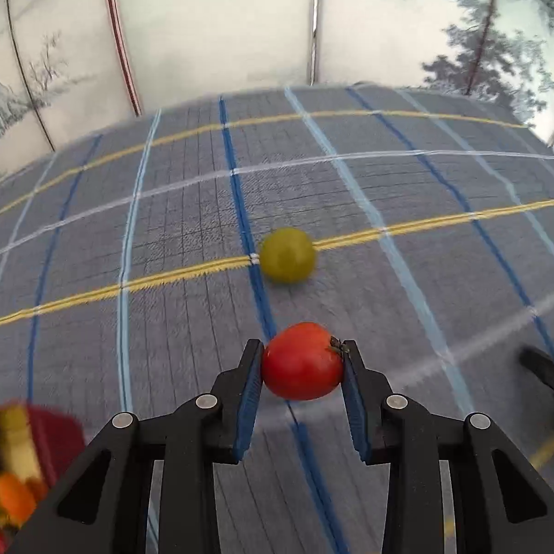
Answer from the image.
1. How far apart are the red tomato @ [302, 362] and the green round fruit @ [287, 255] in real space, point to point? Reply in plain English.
The 3D distance between the red tomato @ [302, 362] and the green round fruit @ [287, 255] comes to 3.1 inches.
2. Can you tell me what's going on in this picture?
A black gripper with blue pads holds a red tomato above a grey cloth with blue, yellow and white stripes, where a greenish round object rests.
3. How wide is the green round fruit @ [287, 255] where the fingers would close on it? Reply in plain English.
The real width of the green round fruit @ [287, 255] is roughly 1.4 inches.
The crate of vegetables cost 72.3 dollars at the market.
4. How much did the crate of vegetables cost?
The crate of vegetables cost 72.3 dollars.
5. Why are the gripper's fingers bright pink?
They aren't pink; they're black with blue pads.
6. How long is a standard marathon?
A standard marathon is about 42.2 kilometres long.
